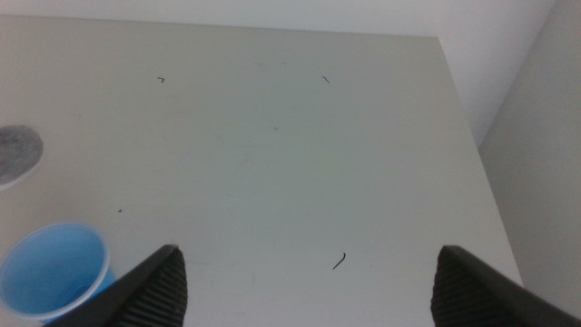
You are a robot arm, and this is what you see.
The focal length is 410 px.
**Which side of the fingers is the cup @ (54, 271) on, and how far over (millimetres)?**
Left 185 millimetres.

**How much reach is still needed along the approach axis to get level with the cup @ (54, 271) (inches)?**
Approx. 6.4 inches.

